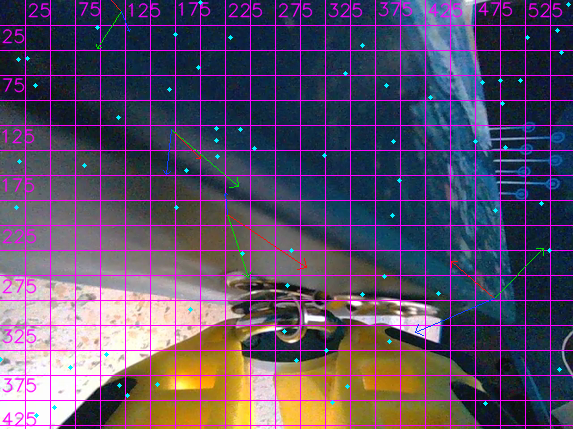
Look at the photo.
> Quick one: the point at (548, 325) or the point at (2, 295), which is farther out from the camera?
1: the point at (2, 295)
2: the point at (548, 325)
2
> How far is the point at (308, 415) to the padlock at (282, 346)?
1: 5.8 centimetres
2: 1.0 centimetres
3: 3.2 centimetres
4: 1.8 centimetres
3
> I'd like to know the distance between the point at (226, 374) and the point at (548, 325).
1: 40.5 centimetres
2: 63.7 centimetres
2
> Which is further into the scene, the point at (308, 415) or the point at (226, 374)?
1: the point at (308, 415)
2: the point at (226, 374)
1
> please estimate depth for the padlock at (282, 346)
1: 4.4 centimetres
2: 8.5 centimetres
2
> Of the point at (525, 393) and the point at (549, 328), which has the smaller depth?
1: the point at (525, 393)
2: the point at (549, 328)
1
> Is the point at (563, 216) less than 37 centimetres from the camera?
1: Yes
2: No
2
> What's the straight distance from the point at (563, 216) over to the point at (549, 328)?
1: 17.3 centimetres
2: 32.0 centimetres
1
